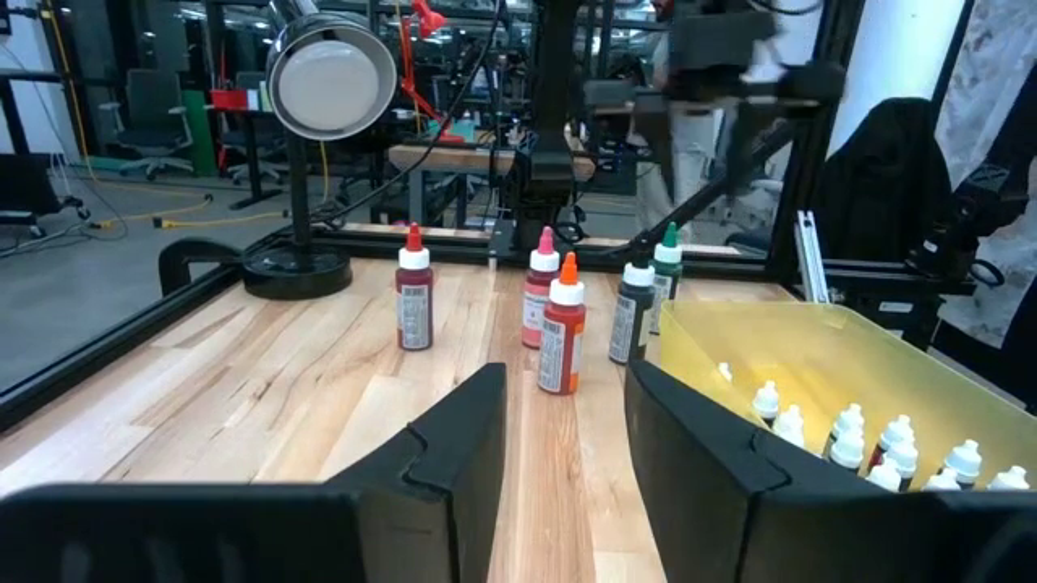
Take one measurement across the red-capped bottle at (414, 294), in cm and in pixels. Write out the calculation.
Actual size ≈ 12.0 cm
Endpoints: (414, 224), (414, 350)
Size in pixels = 350 - 224 = 126 px
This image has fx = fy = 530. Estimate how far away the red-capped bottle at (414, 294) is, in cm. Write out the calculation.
Depth = focal length · actual size / size in pixels = 530 · 12.0 / 126 = 50.5 cm
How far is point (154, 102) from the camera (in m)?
3.608
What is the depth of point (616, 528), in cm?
31.3
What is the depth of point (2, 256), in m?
2.675
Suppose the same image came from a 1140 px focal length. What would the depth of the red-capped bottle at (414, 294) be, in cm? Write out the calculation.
Depth = focal length · actual size / size in pixels = 1140 · 12.0 / 126 = 108.6 cm
